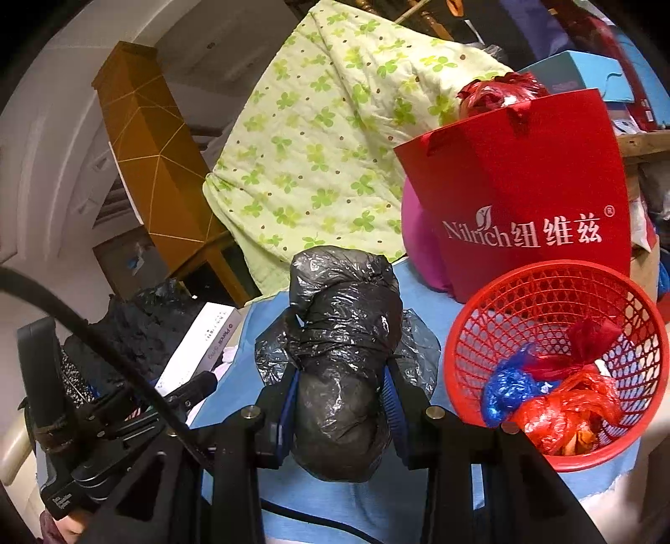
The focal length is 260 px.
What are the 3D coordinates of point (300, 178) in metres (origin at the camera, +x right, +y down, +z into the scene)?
(-0.180, -0.547, 1.113)

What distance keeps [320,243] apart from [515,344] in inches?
37.16

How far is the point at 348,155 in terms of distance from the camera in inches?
40.26

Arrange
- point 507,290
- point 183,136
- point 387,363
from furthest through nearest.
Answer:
point 183,136, point 507,290, point 387,363

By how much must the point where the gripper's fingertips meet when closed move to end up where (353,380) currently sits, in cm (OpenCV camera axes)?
(0.5, 0.0, -2.4)

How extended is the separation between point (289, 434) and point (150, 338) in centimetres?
96.5

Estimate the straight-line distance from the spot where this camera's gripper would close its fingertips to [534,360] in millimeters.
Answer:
233

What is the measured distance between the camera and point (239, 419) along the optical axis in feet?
0.240

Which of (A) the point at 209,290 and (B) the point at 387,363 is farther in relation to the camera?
(A) the point at 209,290

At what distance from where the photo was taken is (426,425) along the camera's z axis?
0.073m

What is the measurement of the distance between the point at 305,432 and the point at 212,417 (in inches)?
25.39

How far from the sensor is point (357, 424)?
0.098 meters

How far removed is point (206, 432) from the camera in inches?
2.77

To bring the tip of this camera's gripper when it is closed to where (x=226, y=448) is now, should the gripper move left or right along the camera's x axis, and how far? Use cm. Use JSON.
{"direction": "left", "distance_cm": 3.4}

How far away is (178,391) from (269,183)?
1.198 m

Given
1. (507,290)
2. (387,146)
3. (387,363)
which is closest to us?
(387,363)

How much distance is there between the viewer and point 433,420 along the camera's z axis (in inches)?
2.84

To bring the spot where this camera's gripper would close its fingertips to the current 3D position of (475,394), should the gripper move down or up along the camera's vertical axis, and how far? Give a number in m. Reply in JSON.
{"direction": "down", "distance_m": 0.071}

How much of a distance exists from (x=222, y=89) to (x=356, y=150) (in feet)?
9.368

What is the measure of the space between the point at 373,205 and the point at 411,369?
1.029 metres

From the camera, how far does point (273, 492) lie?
299mm

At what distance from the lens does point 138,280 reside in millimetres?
3457

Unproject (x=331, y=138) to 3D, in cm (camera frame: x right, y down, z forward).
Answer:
(-3.3, -70.4, 100.6)

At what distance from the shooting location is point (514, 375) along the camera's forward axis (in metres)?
0.211

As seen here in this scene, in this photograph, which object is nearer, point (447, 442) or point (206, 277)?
point (447, 442)

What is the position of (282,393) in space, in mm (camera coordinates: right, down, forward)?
(-22, 38, 93)

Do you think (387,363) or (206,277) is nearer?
(387,363)
